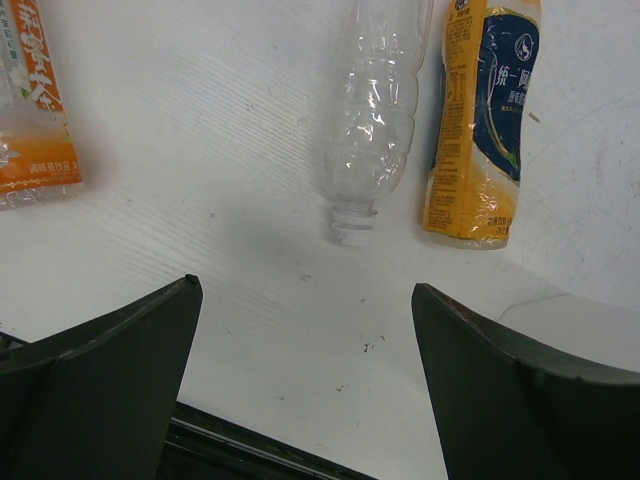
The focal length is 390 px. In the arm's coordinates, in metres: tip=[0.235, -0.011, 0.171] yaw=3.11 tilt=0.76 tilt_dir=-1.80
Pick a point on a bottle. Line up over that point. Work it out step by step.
Bottle: pixel (385, 32)
Going straight down, the gripper lands at: (275, 237)
Gap right in the image ~ 0.069 m
Gap up in the image ~ 0.139 m
Image right, in the arm's axes = (cos(yaw), sin(yaw)) = (cos(3.11), sin(3.11)) = (-1.000, 0.032)
Image up, in the arm's axes = (-sin(yaw), cos(yaw)) = (-0.032, -1.000)
Move = gap right * image right + gap up * image up = 0.069 * (-1.000, 0.032) + 0.139 * (-0.032, -1.000) = (-0.073, -0.137) m
New position = tip + move = (0.235, -0.011) + (-0.073, -0.137) = (0.162, -0.148) m
Distance to move = sqrt((-0.073)**2 + (-0.137)**2) = 0.155 m
Lined up already (within 0.02 m)? 0.155 >= 0.02, so no
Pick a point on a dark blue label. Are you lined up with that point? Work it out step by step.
Dark blue label: pixel (510, 45)
Going straight down, the gripper lands at: (275, 237)
Gap right in the image ~ 0.150 m
Gap up in the image ~ 0.133 m
Image right, in the arm's axes = (cos(yaw), sin(yaw)) = (cos(3.11), sin(3.11)) = (-1.000, 0.032)
Image up, in the arm's axes = (-sin(yaw), cos(yaw)) = (-0.032, -1.000)
Move = gap right * image right + gap up * image up = 0.150 * (-1.000, 0.032) + 0.133 * (-0.032, -1.000) = (-0.154, -0.128) m
New position = tip + move = (0.235, -0.011) + (-0.154, -0.128) = (0.081, -0.139) m
Distance to move = sqrt((-0.154)**2 + (-0.128)**2) = 0.200 m
Lined up (within 0.02 m)? 0.200 >= 0.02, so no
